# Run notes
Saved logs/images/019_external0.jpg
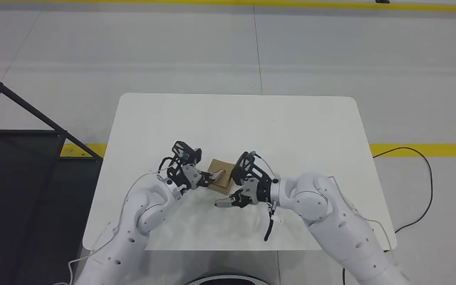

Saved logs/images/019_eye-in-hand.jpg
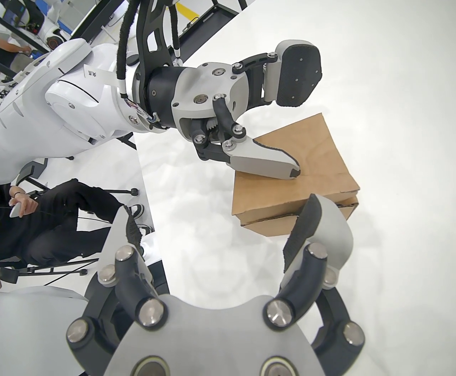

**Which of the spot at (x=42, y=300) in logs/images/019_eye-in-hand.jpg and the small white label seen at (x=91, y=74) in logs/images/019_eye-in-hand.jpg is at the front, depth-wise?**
the small white label seen at (x=91, y=74) in logs/images/019_eye-in-hand.jpg

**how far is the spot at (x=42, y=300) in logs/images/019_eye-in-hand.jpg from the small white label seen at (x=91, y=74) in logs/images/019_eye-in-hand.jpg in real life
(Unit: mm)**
~391 millimeters

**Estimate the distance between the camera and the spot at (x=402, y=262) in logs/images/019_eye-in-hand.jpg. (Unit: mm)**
~147 millimeters

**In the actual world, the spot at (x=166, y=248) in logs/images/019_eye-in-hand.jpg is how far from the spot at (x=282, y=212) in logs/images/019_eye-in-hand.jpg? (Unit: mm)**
~209 millimeters

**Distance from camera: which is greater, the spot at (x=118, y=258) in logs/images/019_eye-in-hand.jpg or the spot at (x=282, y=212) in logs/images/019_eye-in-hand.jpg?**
the spot at (x=282, y=212) in logs/images/019_eye-in-hand.jpg

